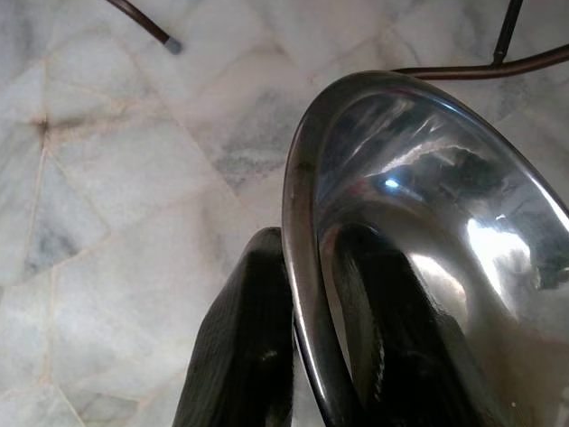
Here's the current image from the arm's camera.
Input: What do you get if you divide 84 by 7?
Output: Dividing 84 by 7 gives 12.
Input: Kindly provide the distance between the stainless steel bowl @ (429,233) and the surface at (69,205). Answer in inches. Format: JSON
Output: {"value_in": 29.1}
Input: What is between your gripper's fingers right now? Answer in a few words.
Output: The rim of a shiny bowl
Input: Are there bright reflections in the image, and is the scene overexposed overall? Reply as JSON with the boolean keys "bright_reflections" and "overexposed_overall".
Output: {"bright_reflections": true, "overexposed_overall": false}
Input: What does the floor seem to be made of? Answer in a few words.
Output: Marble or similar stone
